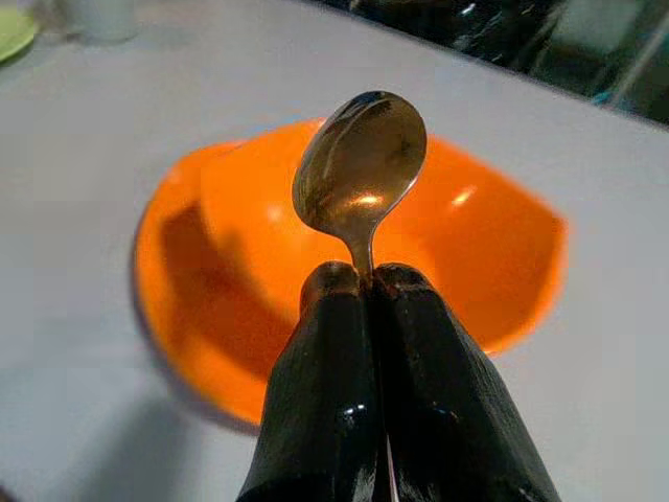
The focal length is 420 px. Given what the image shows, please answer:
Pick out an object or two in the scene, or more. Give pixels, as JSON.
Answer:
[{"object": "orange bowl", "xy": [491, 252]}]

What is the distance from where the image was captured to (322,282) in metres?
0.087

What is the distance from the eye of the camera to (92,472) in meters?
0.161

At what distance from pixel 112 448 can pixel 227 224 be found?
0.105 m

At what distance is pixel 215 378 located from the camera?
18.8 cm

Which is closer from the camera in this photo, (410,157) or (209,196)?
(410,157)

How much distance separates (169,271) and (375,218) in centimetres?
14.9

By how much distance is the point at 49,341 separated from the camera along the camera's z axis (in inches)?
7.68

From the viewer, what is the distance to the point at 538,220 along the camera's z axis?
22.7cm

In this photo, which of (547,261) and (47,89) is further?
(47,89)

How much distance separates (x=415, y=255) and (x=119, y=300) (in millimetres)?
166

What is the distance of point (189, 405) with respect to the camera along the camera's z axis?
18.3cm

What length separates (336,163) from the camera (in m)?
0.119

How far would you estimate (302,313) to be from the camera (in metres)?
0.081

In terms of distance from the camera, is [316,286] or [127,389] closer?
[316,286]

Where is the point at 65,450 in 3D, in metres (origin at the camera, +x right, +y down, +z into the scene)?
(-0.105, 0.078, 0.165)

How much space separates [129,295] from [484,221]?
198 millimetres

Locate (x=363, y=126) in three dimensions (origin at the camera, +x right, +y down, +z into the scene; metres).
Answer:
(0.008, -0.035, 0.121)
